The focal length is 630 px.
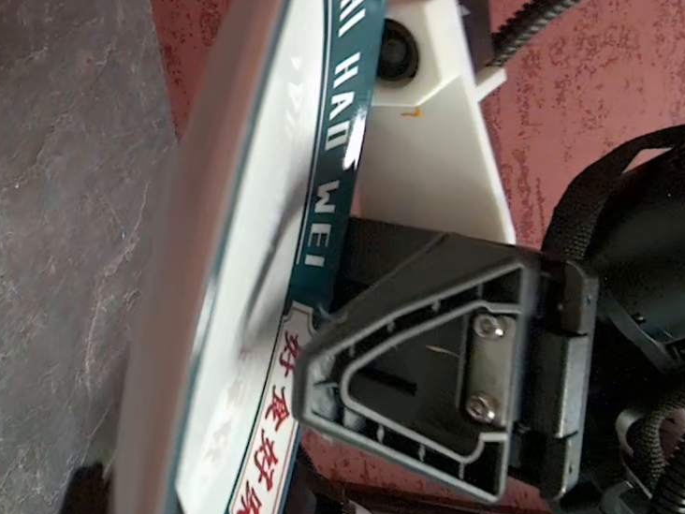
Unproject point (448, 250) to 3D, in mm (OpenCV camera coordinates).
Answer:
(27, -3, 199)

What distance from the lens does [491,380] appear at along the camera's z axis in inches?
7.86

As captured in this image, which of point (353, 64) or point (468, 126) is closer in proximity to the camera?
point (353, 64)

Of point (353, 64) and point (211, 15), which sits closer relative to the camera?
point (353, 64)

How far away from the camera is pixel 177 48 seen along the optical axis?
0.638 m

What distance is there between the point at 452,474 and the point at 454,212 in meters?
0.076

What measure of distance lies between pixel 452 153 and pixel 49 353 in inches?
11.41

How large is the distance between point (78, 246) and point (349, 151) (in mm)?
303

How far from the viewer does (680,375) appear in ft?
0.945

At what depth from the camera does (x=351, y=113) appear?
176 mm

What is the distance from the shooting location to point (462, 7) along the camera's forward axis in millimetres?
204

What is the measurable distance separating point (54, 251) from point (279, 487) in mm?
270

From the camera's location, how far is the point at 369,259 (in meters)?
0.223

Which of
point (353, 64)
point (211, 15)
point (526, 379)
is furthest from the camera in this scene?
point (211, 15)

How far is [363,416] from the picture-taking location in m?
0.180

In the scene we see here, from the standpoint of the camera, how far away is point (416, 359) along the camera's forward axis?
0.194 metres

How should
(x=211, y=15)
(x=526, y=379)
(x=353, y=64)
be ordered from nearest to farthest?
(x=353, y=64) < (x=526, y=379) < (x=211, y=15)

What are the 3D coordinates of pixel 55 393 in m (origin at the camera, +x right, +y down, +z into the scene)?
(-0.183, 0.087, 0.398)

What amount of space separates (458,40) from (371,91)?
0.109ft

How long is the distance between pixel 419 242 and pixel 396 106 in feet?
0.134

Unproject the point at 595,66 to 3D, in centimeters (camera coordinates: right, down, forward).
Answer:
(20.3, -15.6, 62.0)

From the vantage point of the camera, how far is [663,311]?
0.272 meters
